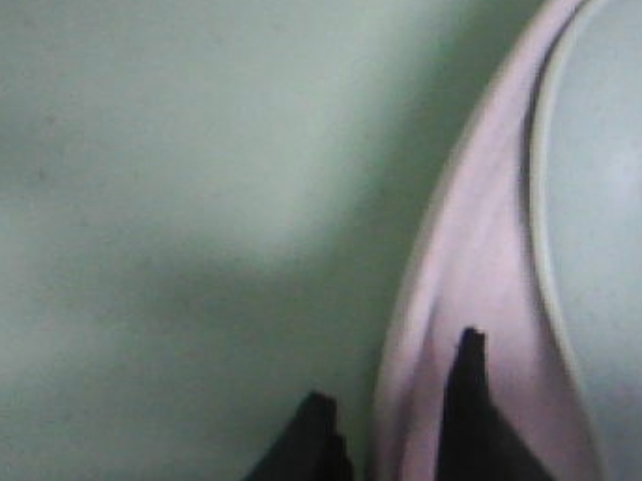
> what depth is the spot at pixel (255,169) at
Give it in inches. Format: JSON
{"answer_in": 5.2}
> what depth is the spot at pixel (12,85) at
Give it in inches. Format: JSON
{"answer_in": 4.7}
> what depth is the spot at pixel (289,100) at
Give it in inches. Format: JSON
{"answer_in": 5.3}
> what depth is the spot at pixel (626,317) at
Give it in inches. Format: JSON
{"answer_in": 5.9}
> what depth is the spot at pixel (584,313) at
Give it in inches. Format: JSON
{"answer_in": 5.8}
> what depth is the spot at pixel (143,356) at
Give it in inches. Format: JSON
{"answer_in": 4.9}
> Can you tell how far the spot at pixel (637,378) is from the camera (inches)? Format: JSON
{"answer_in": 6.0}
